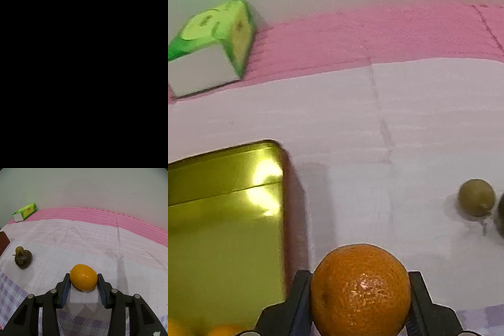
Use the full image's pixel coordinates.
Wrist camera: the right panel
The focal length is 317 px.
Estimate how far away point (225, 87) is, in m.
0.330
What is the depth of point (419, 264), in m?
0.191
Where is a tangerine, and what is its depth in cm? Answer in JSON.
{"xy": [361, 298], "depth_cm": 9.7}
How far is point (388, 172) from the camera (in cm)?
23.2
